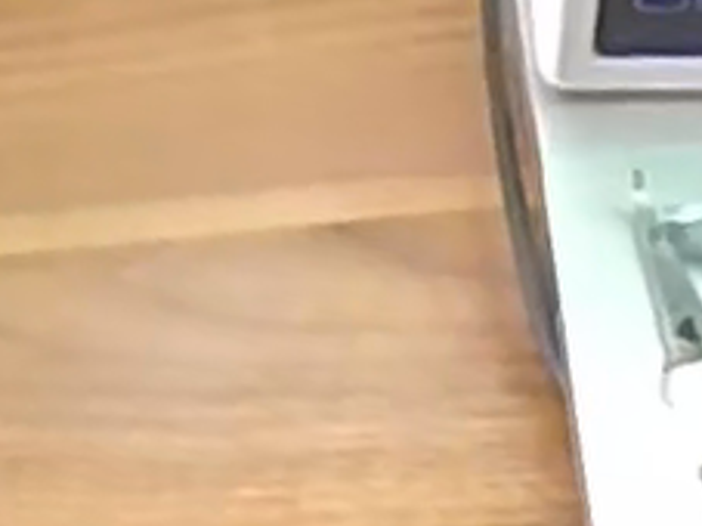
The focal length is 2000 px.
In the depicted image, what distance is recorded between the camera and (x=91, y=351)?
41.6cm

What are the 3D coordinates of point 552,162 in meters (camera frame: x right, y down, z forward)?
(0.042, -0.021, 0.432)

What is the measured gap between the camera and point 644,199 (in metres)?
0.412

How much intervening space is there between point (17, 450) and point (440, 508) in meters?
0.085

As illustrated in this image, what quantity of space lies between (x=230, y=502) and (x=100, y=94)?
147mm

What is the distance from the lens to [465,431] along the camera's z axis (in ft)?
1.325

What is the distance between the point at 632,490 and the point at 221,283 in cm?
11.3

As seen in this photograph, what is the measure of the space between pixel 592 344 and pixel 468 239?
0.215 ft

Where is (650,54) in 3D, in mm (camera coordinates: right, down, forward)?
(63, -44, 440)

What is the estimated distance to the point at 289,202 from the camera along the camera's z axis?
0.463 meters

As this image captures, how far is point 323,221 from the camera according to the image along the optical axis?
45.4 centimetres

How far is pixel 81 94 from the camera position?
1.628ft

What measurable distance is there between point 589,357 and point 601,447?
2.4cm

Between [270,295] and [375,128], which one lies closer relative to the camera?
[270,295]

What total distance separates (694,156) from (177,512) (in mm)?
137

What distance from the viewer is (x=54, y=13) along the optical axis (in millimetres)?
525

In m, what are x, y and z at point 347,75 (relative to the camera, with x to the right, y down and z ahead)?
(-0.001, -0.047, 0.505)

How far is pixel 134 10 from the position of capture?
52.6 cm

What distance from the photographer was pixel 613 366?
38.3cm
